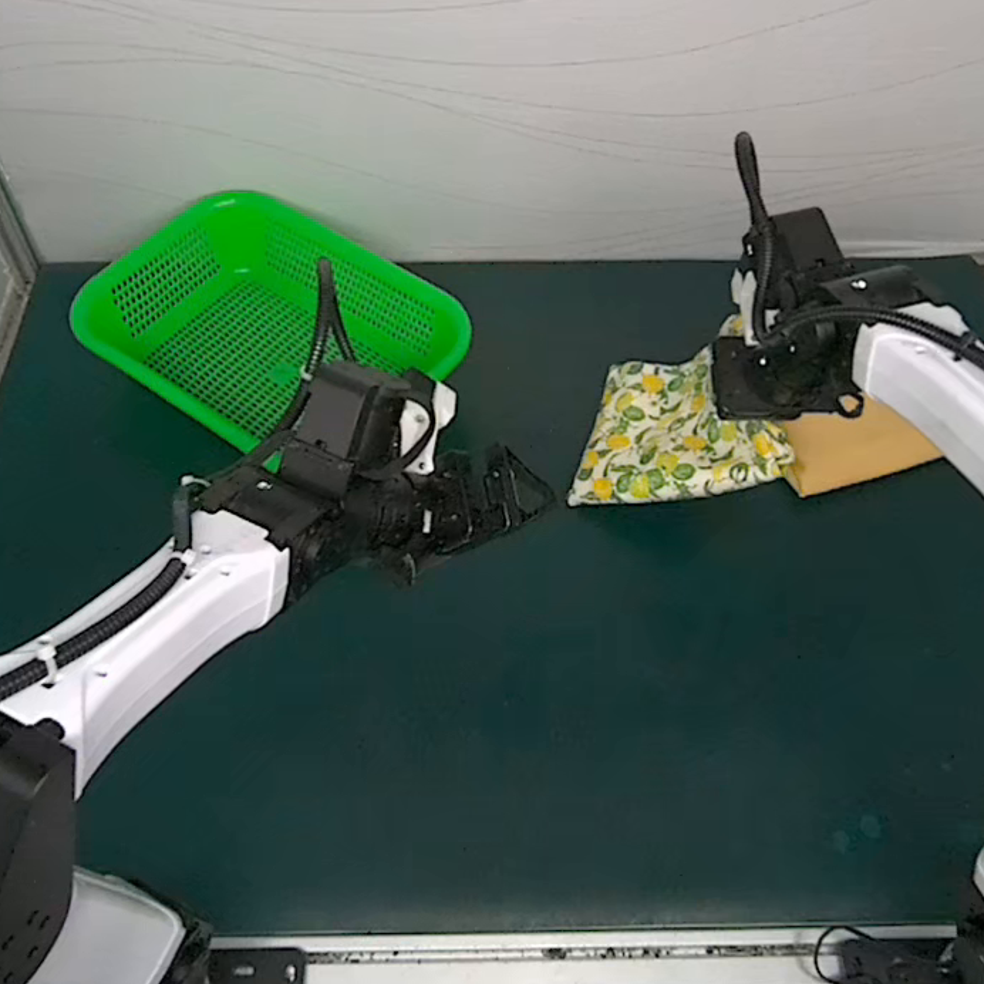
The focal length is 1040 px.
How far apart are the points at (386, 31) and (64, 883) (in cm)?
81.1
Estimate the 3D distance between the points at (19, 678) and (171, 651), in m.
0.07
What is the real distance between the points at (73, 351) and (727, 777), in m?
0.73
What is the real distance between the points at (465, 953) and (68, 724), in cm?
47.3
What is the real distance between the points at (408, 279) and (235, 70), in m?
0.28
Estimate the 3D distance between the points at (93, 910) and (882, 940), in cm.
56.7
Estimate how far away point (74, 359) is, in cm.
104.4
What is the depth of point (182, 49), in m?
1.04
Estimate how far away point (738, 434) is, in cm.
94.0
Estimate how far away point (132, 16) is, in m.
1.01
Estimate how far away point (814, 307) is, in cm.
69.5
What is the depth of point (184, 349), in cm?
115.0
